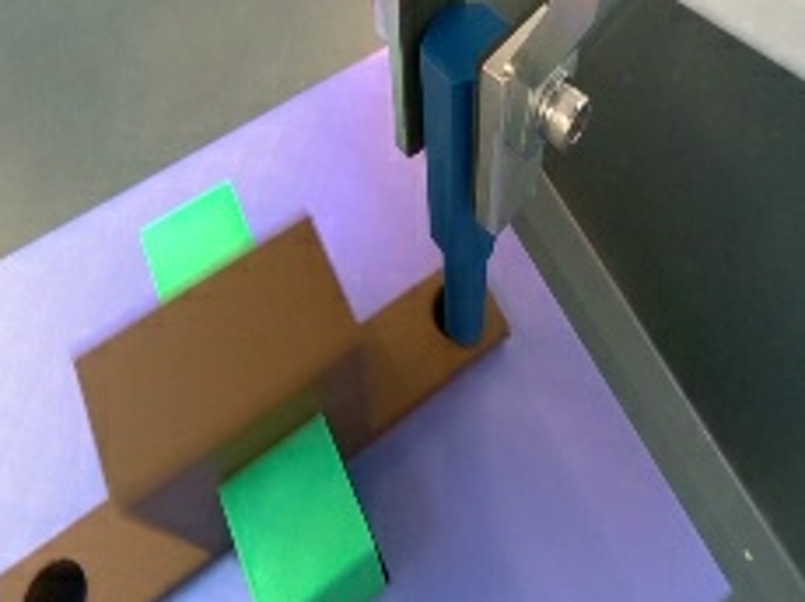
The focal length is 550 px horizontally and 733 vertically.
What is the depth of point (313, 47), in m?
0.349
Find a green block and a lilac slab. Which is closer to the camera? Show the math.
Green block: pixel (306, 547), depth ≈ 13.6 cm
Lilac slab: pixel (540, 558), depth ≈ 18.7 cm
Comparison: 13.6 < 18.7
Answer: green block
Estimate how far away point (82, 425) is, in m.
0.200
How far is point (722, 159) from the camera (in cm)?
22.9
